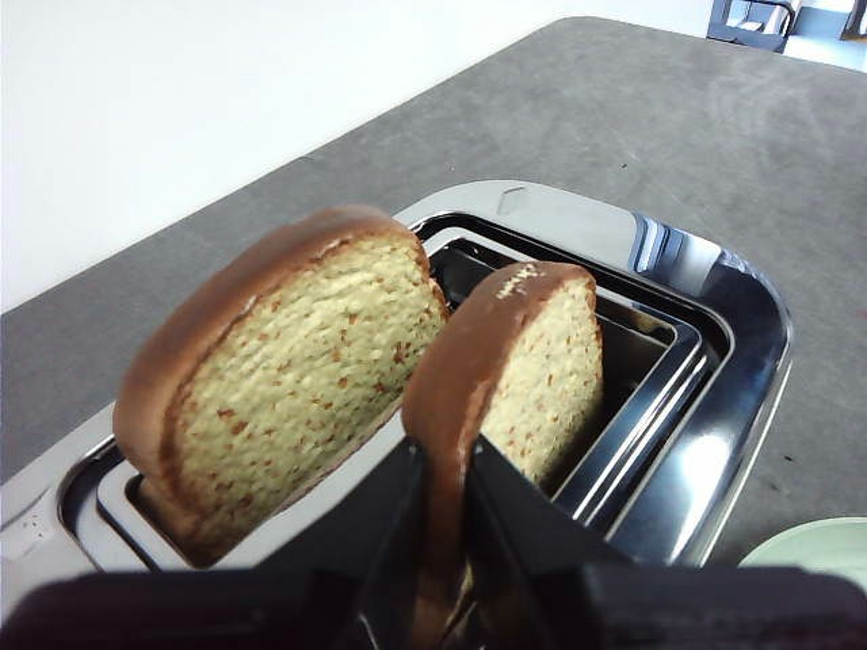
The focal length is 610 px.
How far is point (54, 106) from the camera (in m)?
0.472
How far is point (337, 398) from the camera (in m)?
0.188
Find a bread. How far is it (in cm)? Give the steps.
Position in the image: (266, 379)
Opposite edges: (141, 488), (419, 244)
Size in pixels = √((419 - 141)² + (488 - 244)²) = 370 px
True size ≈ 10.4 cm
Distance = focal length × true size / size in pixels = 610 × 10.4 / 370 = 17.1 cm
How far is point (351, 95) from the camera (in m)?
0.703
